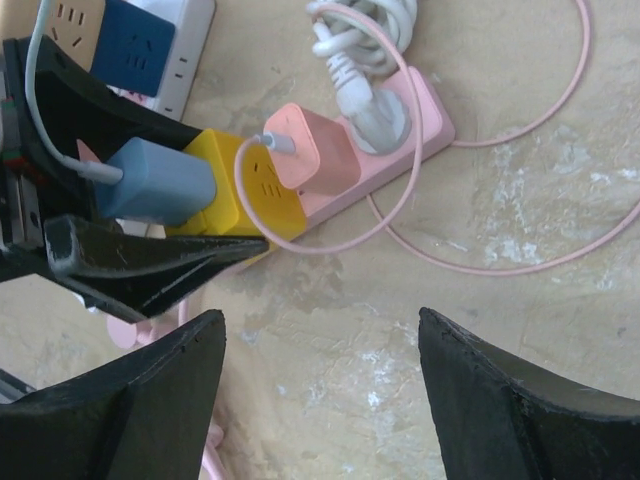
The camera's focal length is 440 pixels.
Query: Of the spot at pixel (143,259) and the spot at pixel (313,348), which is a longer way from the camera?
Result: the spot at pixel (313,348)
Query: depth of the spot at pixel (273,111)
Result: about 324 mm
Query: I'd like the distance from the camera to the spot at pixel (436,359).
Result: about 120 mm
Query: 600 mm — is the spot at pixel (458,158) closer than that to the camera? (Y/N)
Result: Y
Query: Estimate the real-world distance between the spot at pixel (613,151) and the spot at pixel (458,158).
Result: about 75 mm
